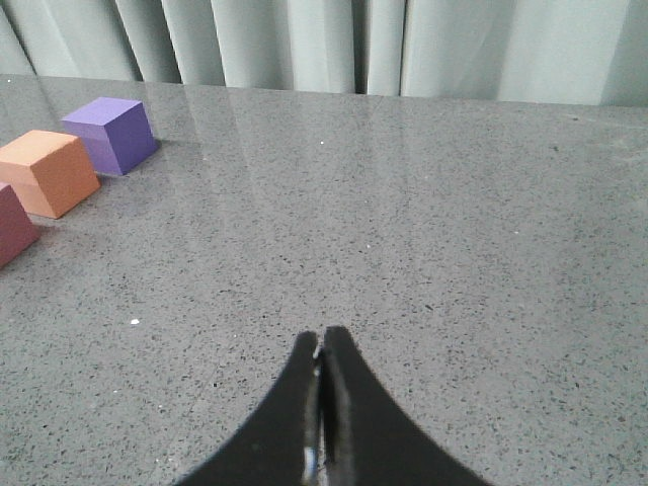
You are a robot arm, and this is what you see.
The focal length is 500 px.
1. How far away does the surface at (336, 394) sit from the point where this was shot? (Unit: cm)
It's roughly 8.6 cm from the lens.
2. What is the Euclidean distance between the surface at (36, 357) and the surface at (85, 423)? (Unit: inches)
Best guess: 3.0 in.
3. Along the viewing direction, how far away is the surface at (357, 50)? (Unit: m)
It's about 0.642 m away.
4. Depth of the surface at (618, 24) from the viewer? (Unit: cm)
Its depth is about 51.6 cm.
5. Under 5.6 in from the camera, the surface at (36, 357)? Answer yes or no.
No
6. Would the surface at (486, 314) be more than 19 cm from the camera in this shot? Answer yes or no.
Yes
